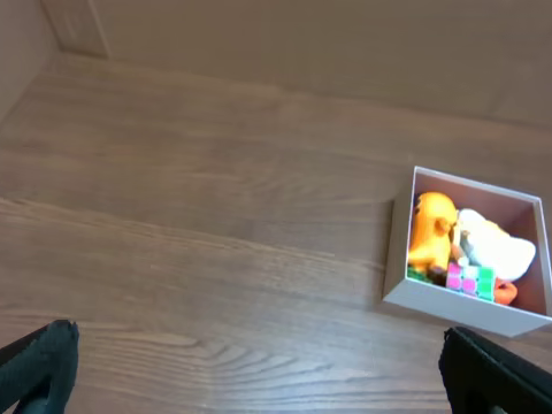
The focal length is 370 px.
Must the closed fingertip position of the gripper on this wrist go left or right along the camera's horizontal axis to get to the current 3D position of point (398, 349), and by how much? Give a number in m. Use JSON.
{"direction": "right", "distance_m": 0.176}

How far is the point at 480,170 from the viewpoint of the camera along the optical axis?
0.714 meters

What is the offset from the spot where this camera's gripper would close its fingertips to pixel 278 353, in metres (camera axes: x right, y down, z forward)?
(0.008, 0.167, 0.415)

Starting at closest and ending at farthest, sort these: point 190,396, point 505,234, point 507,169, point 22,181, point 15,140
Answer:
point 190,396
point 505,234
point 22,181
point 15,140
point 507,169

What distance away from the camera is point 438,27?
0.646 meters

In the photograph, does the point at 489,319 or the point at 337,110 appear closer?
the point at 489,319

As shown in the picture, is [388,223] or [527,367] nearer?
[527,367]

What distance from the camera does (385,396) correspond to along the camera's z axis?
1.622 feet

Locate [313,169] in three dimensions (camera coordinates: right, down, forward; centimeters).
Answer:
(6.7, -6.8, 68.2)

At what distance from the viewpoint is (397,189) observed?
0.675m

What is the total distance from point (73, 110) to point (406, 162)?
2.121 feet

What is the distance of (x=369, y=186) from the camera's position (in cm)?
67.2

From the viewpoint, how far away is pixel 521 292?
21.61 inches

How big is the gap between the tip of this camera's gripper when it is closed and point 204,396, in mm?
441

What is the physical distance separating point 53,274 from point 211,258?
0.232 m

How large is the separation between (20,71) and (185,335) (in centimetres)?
59.3

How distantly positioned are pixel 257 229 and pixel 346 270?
156 mm

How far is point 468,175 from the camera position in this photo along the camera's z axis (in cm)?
70.6

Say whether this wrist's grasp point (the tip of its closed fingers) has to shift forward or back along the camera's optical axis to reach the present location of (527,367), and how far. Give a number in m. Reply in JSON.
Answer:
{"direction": "back", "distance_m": 0.023}

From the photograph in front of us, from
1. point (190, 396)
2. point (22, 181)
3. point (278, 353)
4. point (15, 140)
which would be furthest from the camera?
point (15, 140)

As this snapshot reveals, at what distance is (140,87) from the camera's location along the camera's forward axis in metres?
0.756

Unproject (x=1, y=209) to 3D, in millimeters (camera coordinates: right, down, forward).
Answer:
(-444, 5, 584)

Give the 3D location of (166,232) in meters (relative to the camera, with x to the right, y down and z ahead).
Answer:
(-0.176, 0.041, 0.590)

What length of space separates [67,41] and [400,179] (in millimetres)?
736

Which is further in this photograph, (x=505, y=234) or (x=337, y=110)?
(x=337, y=110)

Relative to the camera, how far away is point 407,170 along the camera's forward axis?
69.9cm

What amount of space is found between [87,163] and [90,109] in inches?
5.30
